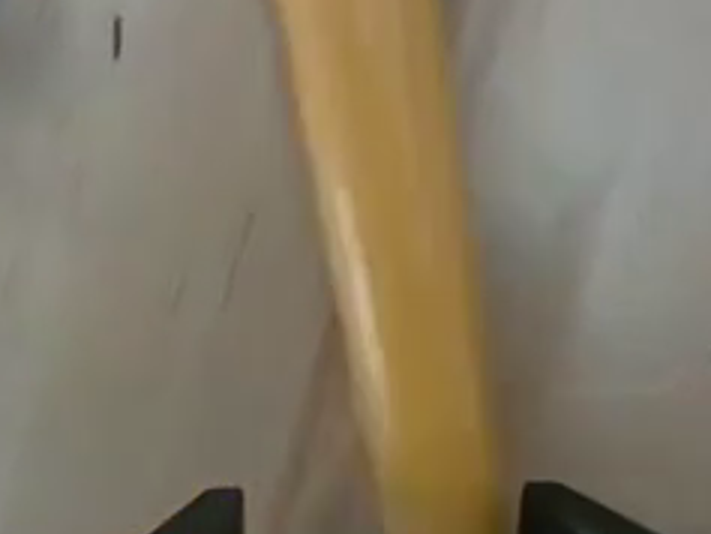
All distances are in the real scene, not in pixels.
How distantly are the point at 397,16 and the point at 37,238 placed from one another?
0.05m

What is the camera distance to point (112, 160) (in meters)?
0.12

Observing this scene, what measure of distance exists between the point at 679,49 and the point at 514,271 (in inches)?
1.26

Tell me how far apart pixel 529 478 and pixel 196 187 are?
0.174 feet

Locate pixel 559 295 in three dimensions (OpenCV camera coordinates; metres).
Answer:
(0.024, 0.004, 0.118)

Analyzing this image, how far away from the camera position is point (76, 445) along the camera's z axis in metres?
0.12

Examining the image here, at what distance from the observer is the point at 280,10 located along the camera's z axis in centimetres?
11.0

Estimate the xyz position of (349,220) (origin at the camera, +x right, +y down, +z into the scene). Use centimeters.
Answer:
(-0.1, -0.5, 10.7)

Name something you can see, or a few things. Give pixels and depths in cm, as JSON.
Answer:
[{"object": "yellow-handled spoon", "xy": [376, 196], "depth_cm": 10.7}]

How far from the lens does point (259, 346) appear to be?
11.6 cm

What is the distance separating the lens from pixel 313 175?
0.11 meters

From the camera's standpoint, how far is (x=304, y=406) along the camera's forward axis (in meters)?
0.12

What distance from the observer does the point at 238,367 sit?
0.379 feet

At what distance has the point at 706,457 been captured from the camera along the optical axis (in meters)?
0.12

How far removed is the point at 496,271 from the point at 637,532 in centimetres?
3.7
